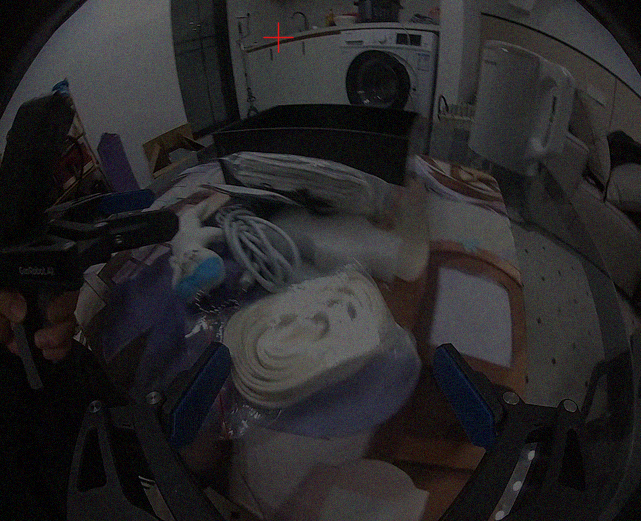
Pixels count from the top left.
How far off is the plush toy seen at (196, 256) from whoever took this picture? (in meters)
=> about 0.134 m
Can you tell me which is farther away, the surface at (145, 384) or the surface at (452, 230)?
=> the surface at (452, 230)
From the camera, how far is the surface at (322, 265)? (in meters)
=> about 0.154 m
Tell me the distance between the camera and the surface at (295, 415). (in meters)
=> about 0.104 m
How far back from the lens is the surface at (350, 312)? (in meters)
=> about 0.113 m
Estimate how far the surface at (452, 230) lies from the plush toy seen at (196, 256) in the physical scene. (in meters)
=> about 0.194 m
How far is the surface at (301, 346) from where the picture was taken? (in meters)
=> about 0.105 m
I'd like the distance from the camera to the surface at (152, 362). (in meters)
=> about 0.119 m
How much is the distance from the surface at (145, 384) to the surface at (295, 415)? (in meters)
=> about 0.098 m
